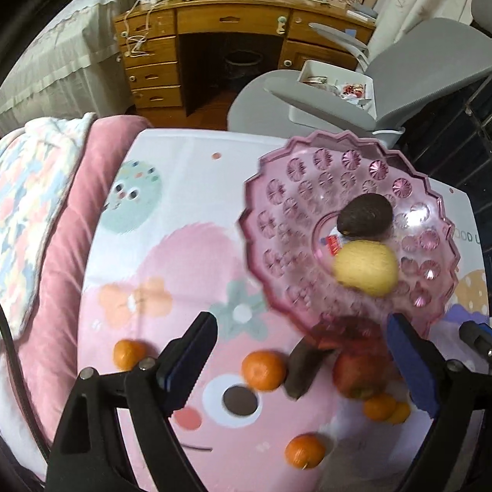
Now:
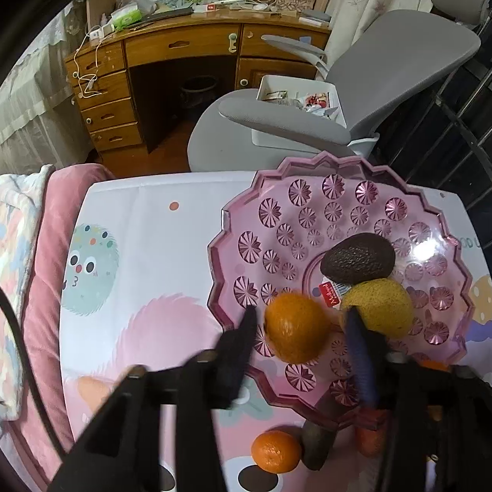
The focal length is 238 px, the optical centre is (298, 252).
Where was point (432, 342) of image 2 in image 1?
[416, 304]
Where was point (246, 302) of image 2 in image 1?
[265, 232]
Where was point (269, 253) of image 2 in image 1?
[290, 201]
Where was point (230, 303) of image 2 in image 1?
[254, 226]
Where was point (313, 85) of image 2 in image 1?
[351, 75]
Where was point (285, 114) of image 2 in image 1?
[321, 97]
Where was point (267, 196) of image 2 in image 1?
[296, 157]
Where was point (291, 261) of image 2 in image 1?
[307, 212]
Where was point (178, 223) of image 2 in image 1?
[218, 169]
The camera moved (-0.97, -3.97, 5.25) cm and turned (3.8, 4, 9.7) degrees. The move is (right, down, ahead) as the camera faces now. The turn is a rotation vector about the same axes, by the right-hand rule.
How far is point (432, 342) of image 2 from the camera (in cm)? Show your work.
Match in image 1: (416, 304)
Lens distortion: too large to triangulate
Estimated depth ≈ 21.3 cm
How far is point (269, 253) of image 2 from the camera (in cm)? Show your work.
Match in image 1: (290, 201)
Lens distortion: small
With the camera's turn undone = (290, 201) rotated by (-3.8, -4, -9.7) degrees = (266, 220)
Disparity in y = 220 - 253 = -33 px
Pixels from centre = 220 - 252 = -32 px
Depth = (focal length × move down - pixels from centre × move ahead) / disparity = (238 × (-3.97) - (-32) × 5.25) / (-33) = (-944.86 - (-168)) / (-33) = -776.86 / (-33) = 23.5 cm
